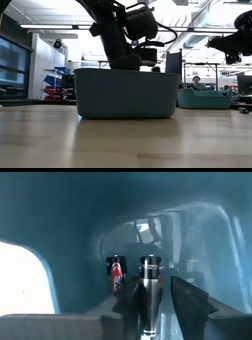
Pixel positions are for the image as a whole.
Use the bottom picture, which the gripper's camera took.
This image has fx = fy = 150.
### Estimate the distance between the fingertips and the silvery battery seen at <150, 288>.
1.9 centimetres.

